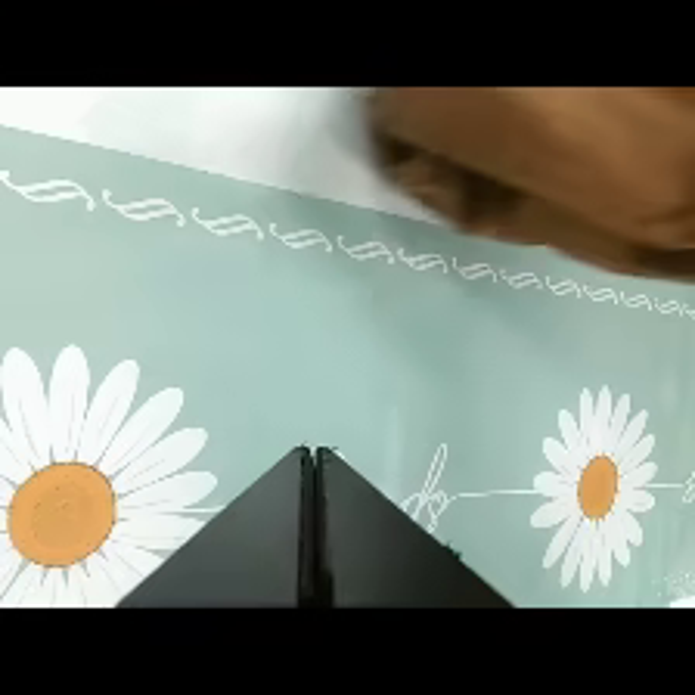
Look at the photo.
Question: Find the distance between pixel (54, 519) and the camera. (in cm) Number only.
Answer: 26.3

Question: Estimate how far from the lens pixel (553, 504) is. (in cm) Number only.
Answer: 41.7

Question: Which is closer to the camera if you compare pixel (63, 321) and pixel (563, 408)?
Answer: pixel (63, 321)

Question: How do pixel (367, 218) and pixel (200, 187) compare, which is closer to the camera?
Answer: pixel (200, 187)

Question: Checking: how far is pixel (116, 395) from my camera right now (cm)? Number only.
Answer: 27.4

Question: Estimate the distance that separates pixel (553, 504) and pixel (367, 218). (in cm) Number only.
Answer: 19.9

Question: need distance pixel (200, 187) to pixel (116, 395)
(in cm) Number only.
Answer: 8.6

